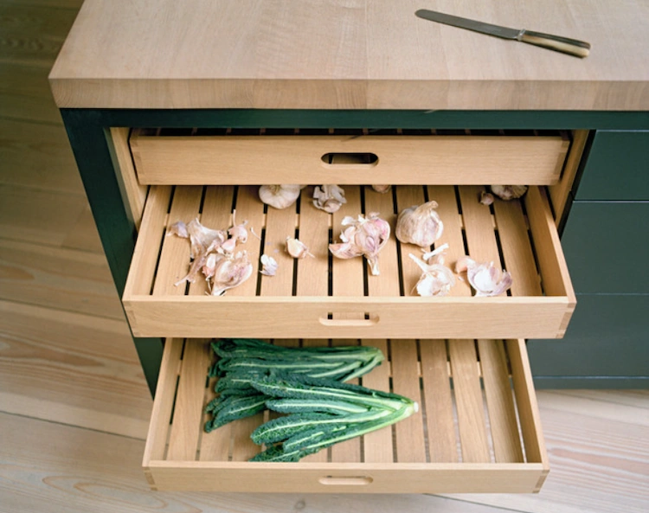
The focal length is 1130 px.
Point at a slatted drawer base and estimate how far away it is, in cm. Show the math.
Pixel: (349, 282)
Opposite edges: (131, 268), (567, 272)
Size in pixels = √((567 - 131)² + (272 - 268)²) = 436 px
True size ≈ 56.5 cm
Depth = focal length × true size / size in pixels = 1130 × 56.5 / 436 = 146.4 cm
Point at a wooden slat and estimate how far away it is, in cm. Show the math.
Pixel: (468, 401)
Opposite edges: (460, 340), (477, 462)
Size in pixels = √((477 - 460)² + (462 - 340)²) = 123 px
True size ≈ 17.7 cm
Depth = focal length × true size / size in pixels = 1130 × 17.7 / 123 = 162.6 cm
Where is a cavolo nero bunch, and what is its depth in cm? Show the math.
Pixel: (300, 394)
Opposite edges: (217, 386), (416, 408)
Size in pixels = √((416 - 217)² + (408 - 386)²) = 200 px
True size ≈ 27.7 cm
Depth = focal length × true size / size in pixels = 1130 × 27.7 / 200 = 156.5 cm
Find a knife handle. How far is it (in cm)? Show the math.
Pixel: (555, 42)
Opposite edges: (518, 34), (589, 51)
Size in pixels = √((589 - 518)² + (51 - 34)²) = 73 px
True size ≈ 8.6 cm
Depth = focal length × true size / size in pixels = 1130 × 8.6 / 73 = 133.1 cm
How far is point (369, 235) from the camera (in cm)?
145.7
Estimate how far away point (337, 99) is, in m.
1.30
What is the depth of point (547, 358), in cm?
165.9
